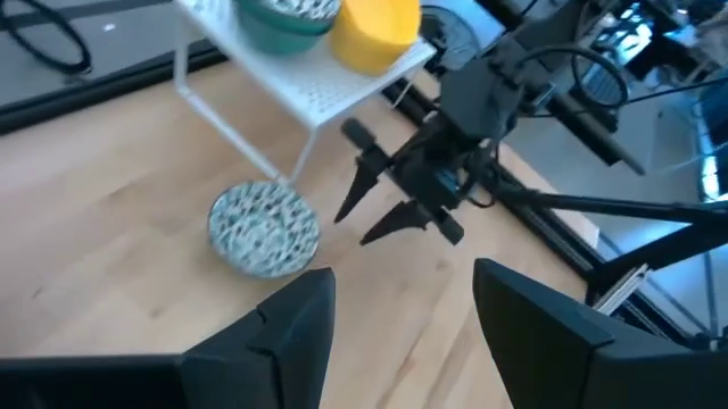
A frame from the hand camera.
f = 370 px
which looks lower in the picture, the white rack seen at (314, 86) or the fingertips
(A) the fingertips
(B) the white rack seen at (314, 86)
A
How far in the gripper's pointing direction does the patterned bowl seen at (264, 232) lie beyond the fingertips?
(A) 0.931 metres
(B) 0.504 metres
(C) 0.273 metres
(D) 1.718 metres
C
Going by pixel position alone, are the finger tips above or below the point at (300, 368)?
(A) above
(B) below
A
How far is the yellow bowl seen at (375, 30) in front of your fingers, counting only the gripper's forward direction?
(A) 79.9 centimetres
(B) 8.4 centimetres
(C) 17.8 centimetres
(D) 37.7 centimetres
D
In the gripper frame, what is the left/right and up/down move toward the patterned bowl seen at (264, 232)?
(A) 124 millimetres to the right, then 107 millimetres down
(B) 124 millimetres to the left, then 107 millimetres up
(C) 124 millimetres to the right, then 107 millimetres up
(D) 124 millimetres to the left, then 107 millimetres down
D
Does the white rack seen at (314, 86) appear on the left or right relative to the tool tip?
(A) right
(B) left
B
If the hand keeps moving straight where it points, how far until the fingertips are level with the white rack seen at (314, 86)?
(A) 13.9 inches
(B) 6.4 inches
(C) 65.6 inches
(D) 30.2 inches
A
